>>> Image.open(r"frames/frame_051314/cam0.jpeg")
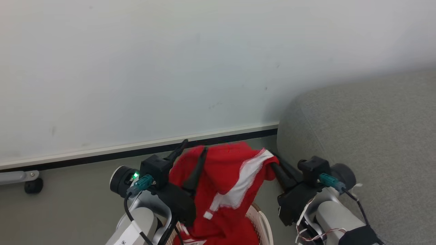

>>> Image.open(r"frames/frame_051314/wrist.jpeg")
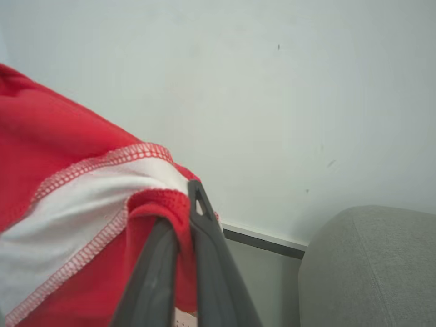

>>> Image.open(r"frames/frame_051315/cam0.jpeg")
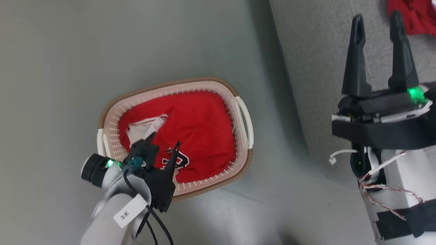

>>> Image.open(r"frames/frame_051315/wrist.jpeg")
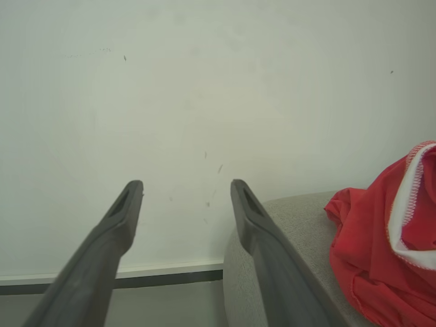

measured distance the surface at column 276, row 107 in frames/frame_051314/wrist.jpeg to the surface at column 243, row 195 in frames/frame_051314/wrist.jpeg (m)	0.262
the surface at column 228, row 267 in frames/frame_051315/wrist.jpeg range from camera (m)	0.367
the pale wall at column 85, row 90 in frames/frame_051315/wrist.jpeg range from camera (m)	0.407
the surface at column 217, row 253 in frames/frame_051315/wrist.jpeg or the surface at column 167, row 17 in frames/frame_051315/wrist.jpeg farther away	surface at column 217, row 253 in frames/frame_051315/wrist.jpeg
